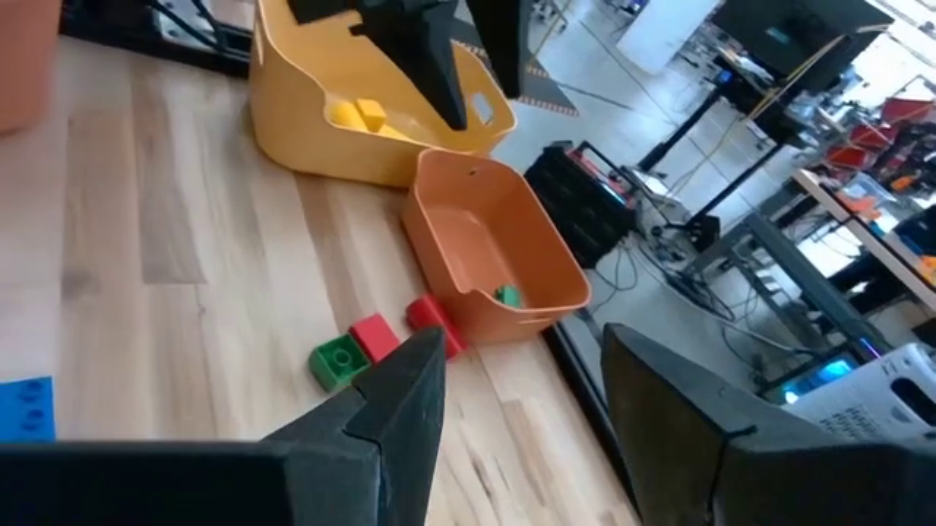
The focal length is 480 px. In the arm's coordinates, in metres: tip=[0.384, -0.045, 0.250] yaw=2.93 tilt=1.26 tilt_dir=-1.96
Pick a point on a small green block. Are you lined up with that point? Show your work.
Small green block: pixel (340, 360)
Where the gripper would land if lowered vertically: below the image
Offset right in the image: about -0.002 m
Offset up in the image: about 0.154 m
Image right, in the arm's axes = (cos(yaw), sin(yaw)) = (cos(2.93), sin(2.93)) = (-0.978, 0.210)
Image up, in the arm's axes = (-sin(yaw), cos(yaw)) = (-0.210, -0.978)
Move = offset right * image right + offset up * image up = -0.002 * (-0.978, 0.210) + 0.154 * (-0.210, -0.978) = (-0.030, -0.151) m
Goal = tip + move = (0.384, -0.045) + (-0.030, -0.151) = (0.354, -0.196) m
Length of the move = sqrt((-0.030)^2 + (-0.151)^2) = 0.154 m
Lined up (within 0.02 m)? 0.154 >= 0.02, so no
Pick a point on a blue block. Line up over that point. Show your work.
Blue block: pixel (27, 417)
Where the gripper would land if lowered vertically: below the image
Offset right in the image: about -0.148 m
Offset up in the image: about 0.058 m
Image right, in the arm's axes = (cos(yaw), sin(yaw)) = (cos(2.93), sin(2.93)) = (-0.978, 0.210)
Image up, in the arm's axes = (-sin(yaw), cos(yaw)) = (-0.210, -0.978)
Move = offset right * image right + offset up * image up = -0.148 * (-0.978, 0.210) + 0.058 * (-0.210, -0.978) = (0.133, -0.088) m
Goal = tip + move = (0.384, -0.045) + (0.133, -0.088) = (0.517, -0.133) m
Length of the move = sqrt(0.133^2 + (-0.088)^2) = 0.159 m
Lined up before moving (within 0.02 m)? 0.159 >= 0.02, so no
